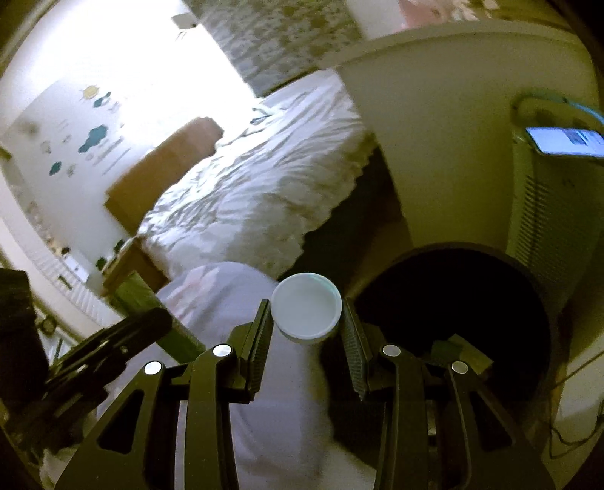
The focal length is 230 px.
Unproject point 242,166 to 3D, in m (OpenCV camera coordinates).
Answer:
(-0.384, -0.536, 1.370)

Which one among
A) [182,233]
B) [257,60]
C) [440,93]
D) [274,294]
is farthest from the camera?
[257,60]

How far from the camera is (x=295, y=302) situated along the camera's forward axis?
118 mm

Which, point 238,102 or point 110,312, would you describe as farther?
point 238,102

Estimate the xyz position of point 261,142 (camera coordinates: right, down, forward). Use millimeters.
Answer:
(-320, -828, 1617)

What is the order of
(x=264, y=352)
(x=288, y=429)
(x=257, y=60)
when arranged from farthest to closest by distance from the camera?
1. (x=257, y=60)
2. (x=288, y=429)
3. (x=264, y=352)

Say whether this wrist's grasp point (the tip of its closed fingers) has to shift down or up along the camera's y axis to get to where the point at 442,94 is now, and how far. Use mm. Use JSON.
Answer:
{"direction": "up", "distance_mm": 325}

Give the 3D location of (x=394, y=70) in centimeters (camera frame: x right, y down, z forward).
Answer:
(17.0, -33.7, 31.2)

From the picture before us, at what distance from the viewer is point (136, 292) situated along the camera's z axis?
0.409 ft

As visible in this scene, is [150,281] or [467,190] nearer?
[467,190]

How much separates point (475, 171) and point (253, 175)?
90.4 centimetres

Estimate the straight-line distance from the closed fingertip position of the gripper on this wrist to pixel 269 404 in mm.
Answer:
115

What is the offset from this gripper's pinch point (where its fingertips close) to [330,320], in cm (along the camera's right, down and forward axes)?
(1.2, -0.3, -1.7)

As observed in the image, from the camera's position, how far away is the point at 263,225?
0.620 metres

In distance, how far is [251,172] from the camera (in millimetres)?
1081

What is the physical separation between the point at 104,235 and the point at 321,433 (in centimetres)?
255.8

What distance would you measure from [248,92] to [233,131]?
21.25 inches

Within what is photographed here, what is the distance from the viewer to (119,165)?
1.755 m

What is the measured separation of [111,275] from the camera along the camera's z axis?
1545 mm

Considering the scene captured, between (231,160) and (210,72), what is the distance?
116.0 centimetres

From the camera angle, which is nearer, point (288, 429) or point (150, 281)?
point (288, 429)

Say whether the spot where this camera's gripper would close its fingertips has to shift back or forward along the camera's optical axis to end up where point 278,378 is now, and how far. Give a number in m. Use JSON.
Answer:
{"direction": "forward", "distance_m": 0.062}

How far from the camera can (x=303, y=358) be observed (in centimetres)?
19.8

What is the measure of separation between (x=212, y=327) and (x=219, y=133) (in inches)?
108.77

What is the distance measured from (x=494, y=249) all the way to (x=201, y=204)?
4.449 feet

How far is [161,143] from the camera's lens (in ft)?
6.494

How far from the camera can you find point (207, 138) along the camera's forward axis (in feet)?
7.653
